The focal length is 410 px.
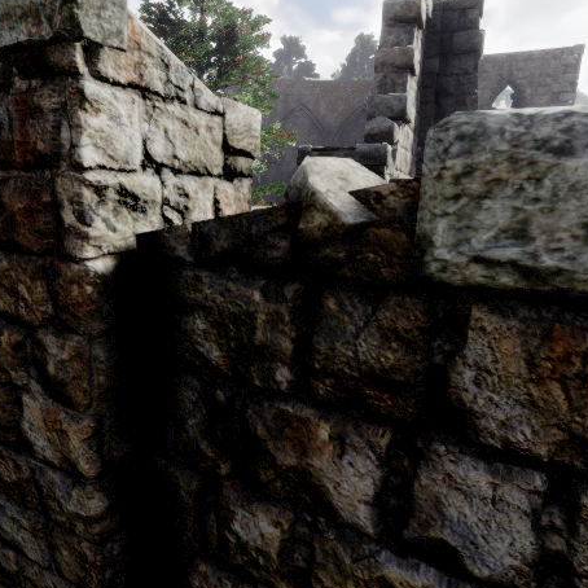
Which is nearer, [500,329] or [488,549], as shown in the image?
[500,329]

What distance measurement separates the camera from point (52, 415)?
5.93ft

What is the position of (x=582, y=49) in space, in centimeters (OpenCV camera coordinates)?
(1389, -1187, 2062)

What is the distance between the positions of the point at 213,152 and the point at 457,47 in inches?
393

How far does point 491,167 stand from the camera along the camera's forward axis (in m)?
1.13

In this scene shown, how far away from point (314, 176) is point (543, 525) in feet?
4.27

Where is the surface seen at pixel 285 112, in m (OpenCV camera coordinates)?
(-0.61, -11.85, 26.59)

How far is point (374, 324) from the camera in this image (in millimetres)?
1427

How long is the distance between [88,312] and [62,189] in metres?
0.49

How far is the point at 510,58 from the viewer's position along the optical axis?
70.8 feet

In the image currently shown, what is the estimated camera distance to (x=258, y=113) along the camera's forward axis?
252 centimetres

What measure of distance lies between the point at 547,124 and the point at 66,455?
214 cm

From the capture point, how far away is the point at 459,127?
114 cm

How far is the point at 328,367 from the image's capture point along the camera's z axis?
1.53 metres

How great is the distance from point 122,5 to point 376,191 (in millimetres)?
1225

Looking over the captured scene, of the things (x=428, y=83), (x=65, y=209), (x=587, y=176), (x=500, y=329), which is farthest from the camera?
(x=428, y=83)

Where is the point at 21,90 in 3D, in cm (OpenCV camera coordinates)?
(-106, -80, 153)

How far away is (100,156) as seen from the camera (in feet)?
5.10

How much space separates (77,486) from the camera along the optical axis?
1829 mm

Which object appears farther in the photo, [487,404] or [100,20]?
[100,20]

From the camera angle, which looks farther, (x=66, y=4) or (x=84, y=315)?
(x=84, y=315)

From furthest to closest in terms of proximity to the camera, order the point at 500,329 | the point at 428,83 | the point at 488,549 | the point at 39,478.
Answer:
the point at 428,83
the point at 39,478
the point at 488,549
the point at 500,329

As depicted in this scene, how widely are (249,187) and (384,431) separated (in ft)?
5.62
